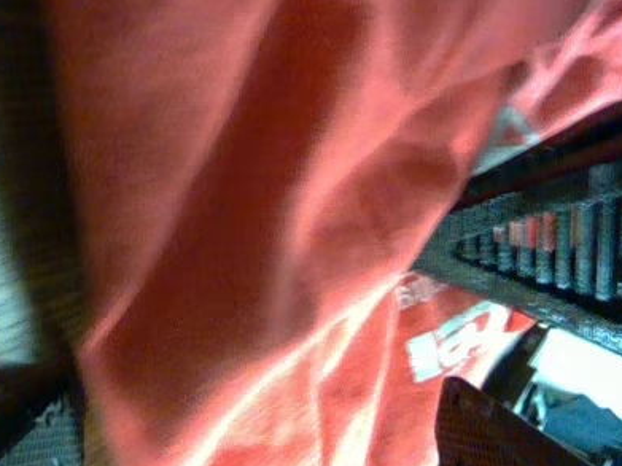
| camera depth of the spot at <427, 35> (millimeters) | 123 |
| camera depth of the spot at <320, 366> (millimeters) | 141 |
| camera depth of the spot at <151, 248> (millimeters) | 89 |
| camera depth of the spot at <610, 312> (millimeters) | 146 |
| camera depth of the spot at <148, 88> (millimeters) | 77 |
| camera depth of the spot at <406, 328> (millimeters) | 181 |
